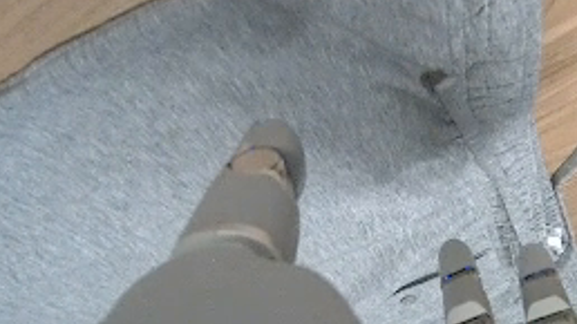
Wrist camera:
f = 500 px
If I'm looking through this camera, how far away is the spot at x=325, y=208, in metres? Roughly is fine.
About 0.29m.

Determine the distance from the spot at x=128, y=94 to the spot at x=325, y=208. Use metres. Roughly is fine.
About 0.11m.

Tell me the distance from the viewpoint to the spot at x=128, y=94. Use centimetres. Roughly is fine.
About 24cm.

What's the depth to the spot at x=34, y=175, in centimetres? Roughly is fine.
About 25cm.

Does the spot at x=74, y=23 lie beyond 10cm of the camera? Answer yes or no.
Yes.

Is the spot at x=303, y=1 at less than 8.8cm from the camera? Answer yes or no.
No.

